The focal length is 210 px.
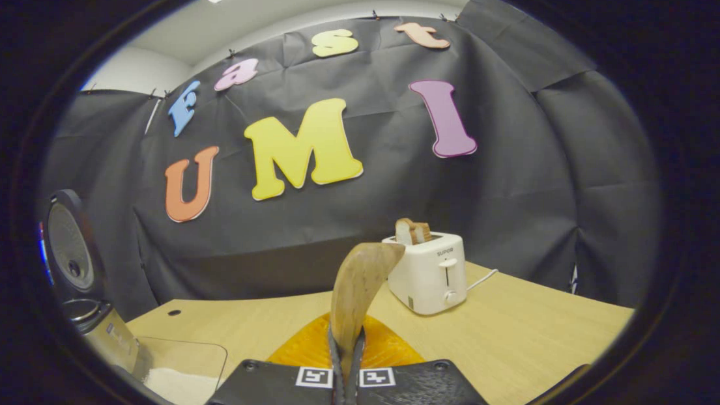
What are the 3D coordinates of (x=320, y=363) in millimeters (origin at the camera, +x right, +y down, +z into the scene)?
(-16, 79, 67)

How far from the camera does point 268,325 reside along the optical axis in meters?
0.392

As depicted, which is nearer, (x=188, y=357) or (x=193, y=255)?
(x=188, y=357)

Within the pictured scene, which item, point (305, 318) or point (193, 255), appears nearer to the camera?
point (305, 318)

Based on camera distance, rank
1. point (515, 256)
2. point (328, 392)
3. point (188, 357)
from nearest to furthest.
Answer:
point (328, 392) < point (188, 357) < point (515, 256)

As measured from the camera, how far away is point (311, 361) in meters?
0.068

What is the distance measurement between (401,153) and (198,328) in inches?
30.88

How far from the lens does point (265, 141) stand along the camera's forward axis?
624 millimetres

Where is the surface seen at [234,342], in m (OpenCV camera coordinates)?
(-0.263, 0.324, 0.296)

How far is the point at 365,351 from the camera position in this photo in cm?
8.0

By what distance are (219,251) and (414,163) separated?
69.3 centimetres

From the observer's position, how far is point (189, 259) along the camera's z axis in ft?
1.977

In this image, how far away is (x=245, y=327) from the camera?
0.374 m

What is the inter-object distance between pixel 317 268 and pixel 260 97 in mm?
723

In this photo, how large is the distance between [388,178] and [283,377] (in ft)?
1.843

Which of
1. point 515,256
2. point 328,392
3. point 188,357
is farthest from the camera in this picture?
point 515,256

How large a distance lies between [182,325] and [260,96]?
913 mm

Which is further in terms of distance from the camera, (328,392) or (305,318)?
(305,318)

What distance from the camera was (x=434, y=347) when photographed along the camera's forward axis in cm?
24.3

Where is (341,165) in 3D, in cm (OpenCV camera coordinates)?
(-5.0, -11.8, 59.3)

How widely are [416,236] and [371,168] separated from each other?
0.817ft

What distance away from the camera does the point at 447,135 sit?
1.899 feet

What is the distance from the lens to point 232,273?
59.3 centimetres
